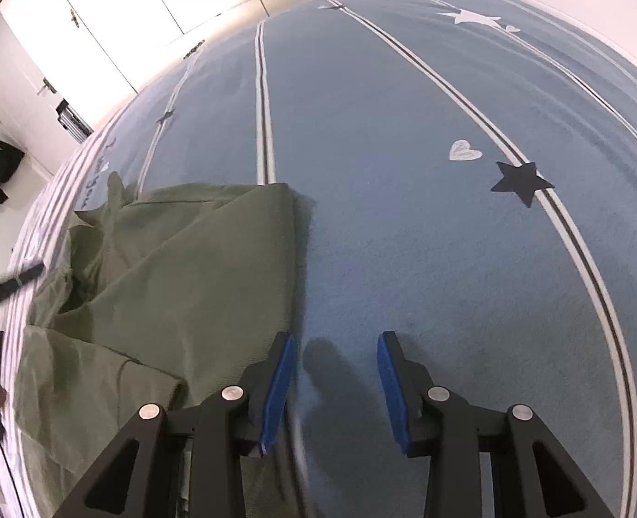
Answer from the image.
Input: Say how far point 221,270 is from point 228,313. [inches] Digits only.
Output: 1.1
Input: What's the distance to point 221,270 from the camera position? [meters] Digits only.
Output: 0.159
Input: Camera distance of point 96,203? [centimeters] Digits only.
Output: 33.2
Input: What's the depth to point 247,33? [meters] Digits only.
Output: 0.481
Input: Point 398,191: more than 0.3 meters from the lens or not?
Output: no
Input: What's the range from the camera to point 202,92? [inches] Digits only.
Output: 14.4
